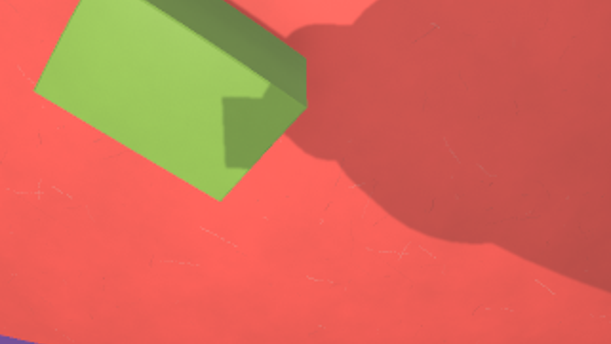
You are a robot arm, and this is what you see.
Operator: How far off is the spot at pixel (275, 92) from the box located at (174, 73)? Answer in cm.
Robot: About 4 cm apart.
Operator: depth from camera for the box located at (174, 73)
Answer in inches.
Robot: Approximately 8 in.
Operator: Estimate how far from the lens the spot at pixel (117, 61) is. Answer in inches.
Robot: 8 in from the camera.
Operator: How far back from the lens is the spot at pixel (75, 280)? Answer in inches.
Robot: Around 14 in.
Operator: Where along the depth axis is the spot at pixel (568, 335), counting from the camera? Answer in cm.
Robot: Estimated at 39 cm.
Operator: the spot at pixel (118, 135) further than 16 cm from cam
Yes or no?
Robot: Yes
